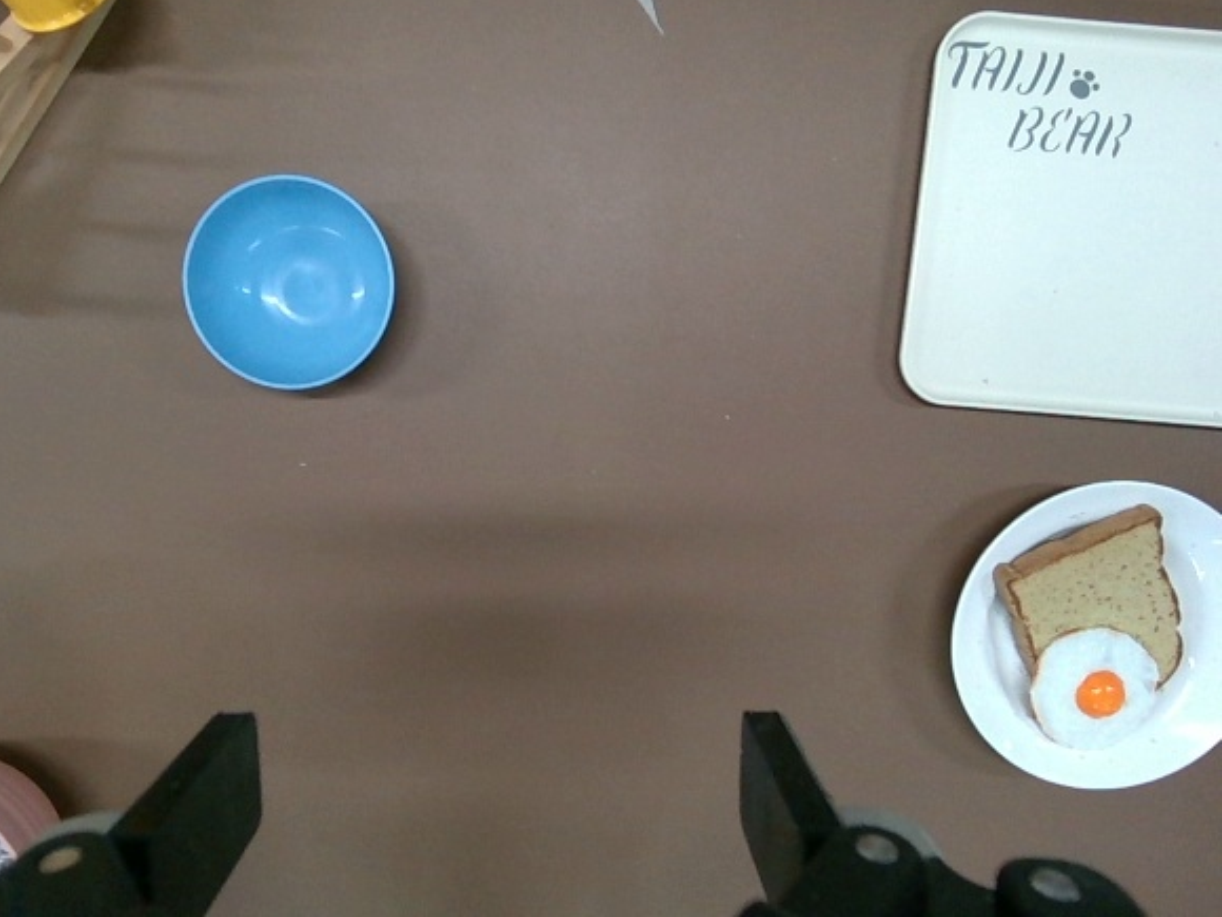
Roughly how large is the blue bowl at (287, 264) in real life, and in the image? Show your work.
Real size ≈ 13.8 cm
Endpoints: (288, 176), (288, 388)
Size in pixels = 388 − 176 = 212 px
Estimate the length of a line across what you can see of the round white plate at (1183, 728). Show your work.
Real size ≈ 21.4 cm
Endpoints: (1087, 488), (1087, 787)
Size in pixels = 787 − 488 = 299 px
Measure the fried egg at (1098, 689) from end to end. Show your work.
Real size ≈ 8.5 cm
Endpoints: (1031, 689), (1155, 689)
Size in pixels = 1155 − 1031 = 124 px
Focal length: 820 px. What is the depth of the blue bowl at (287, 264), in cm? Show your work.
Distance = focal length × real size / size in pixels = 820 × 13.8 / 212 = 53.4 cm
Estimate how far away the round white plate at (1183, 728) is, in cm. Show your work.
Distance = focal length × real size / size in pixels = 820 × 21.4 / 299 = 58.7 cm
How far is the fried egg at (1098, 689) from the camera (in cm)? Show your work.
Distance = focal length × real size / size in pixels = 820 × 8.5 / 124 = 56.2 cm
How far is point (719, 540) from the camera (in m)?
0.587
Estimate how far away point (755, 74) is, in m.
0.558
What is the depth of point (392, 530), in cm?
58.8
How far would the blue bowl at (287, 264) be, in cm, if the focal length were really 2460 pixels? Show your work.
Distance = focal length × real size / size in pixels = 2460 × 13.8 / 212 = 160.1 cm
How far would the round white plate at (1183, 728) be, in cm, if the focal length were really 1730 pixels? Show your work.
Distance = focal length × real size / size in pixels = 1730 × 21.4 / 299 = 123.8 cm
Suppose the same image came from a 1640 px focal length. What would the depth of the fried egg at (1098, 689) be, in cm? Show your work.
Distance = focal length × real size / size in pixels = 1640 × 8.5 / 124 = 112.4 cm
